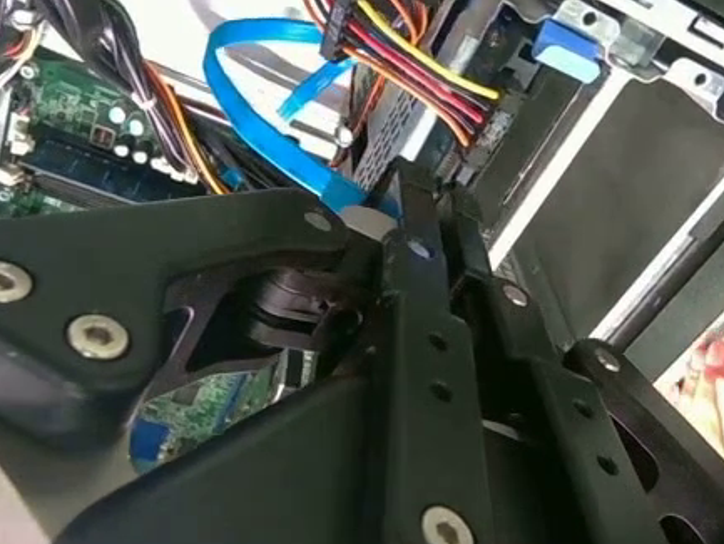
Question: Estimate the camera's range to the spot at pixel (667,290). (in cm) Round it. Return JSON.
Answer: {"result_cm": 19}

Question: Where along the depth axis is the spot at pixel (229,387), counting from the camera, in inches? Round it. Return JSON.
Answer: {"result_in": 17}

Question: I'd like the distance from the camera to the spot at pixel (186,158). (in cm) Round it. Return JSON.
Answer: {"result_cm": 28}

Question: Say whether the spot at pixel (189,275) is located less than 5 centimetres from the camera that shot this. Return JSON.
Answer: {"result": false}

